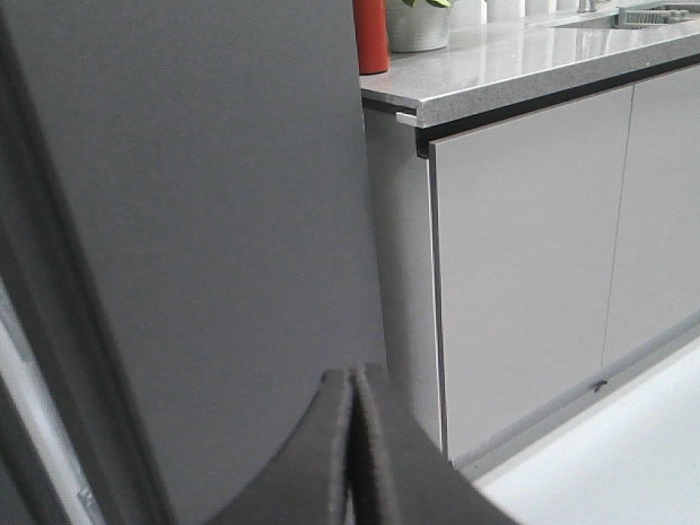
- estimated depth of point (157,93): 592 millimetres
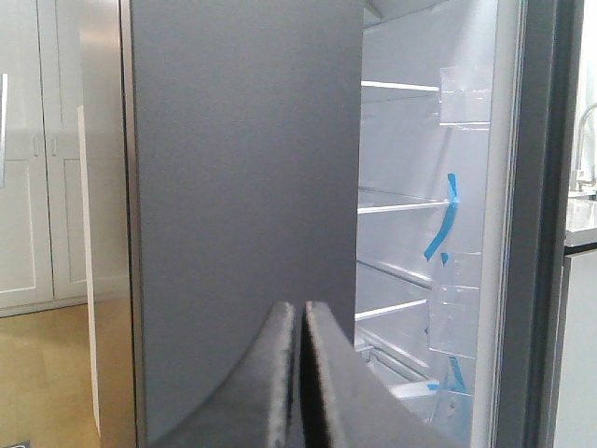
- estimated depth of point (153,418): 698 millimetres
